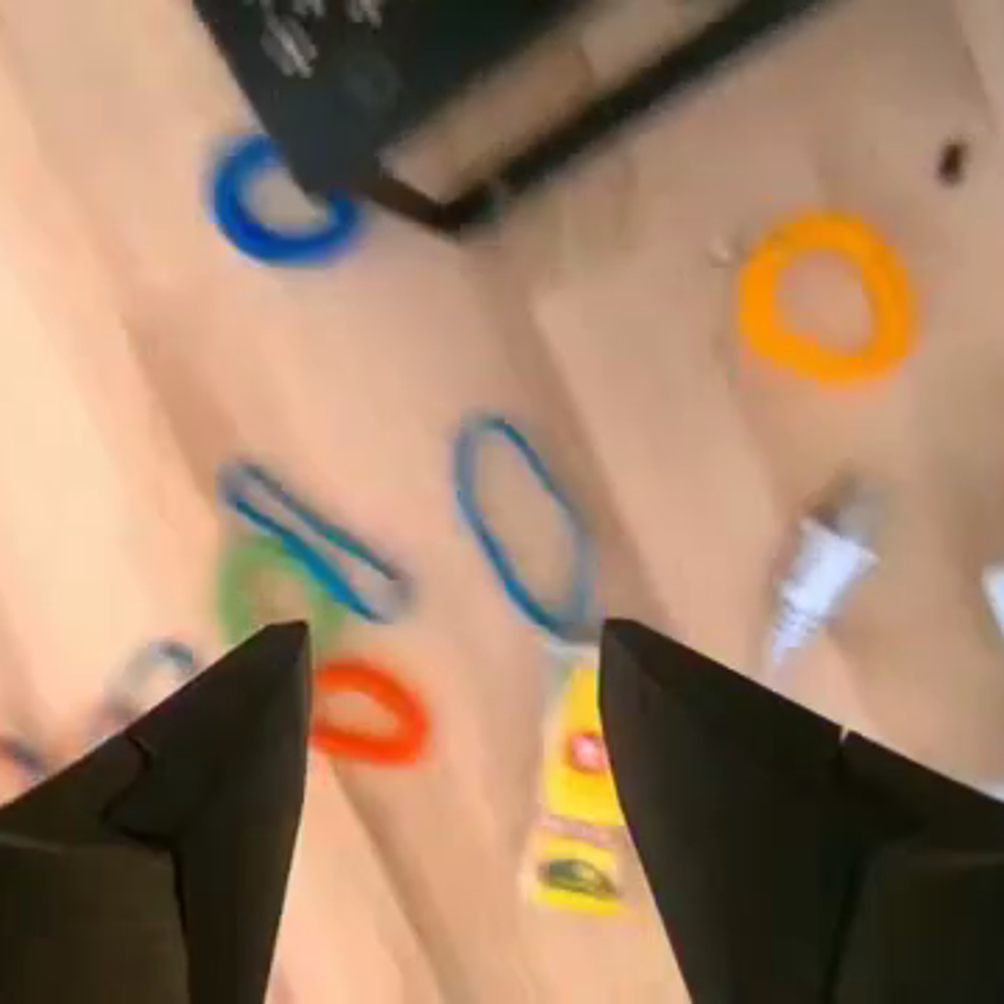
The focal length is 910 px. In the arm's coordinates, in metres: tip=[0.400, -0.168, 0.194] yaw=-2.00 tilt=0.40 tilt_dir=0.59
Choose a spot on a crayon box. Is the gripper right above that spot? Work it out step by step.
Crayon box: at (575, 815)
Going straight down, the gripper lands at: (621, 486)
Error right in the image ≈ -0.009 m
Error up in the image ≈ -0.110 m
Image right, in the arm's axes = (cos(yaw), sin(yaw)) = (cos(-2.00), sin(-2.00)) = (-0.416, -0.909)
Image up, in the arm's axes = (-sin(yaw), cos(yaw)) = (0.909, -0.416)
Move = error right × image right + error up × image up = -0.009 × (-0.416, -0.909) + (-0.110) × (0.909, -0.416) = (-0.096, 0.054) m
Goal = tip + move = (0.400, -0.168) + (-0.096, 0.054) = (0.304, -0.114) m
Length of the move = √((-0.096)² + 0.054²) = 0.110 m
Lined up (within 0.02 m)? 0.110 ≥ 0.02, so no
